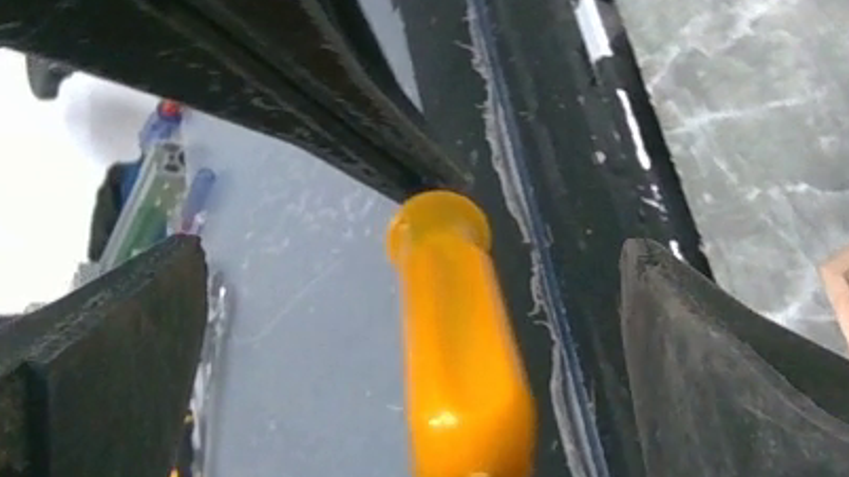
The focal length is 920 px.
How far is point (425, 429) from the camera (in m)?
0.110
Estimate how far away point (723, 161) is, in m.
0.274
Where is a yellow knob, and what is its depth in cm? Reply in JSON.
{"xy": [469, 404], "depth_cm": 10.9}
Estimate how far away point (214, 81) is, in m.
0.171
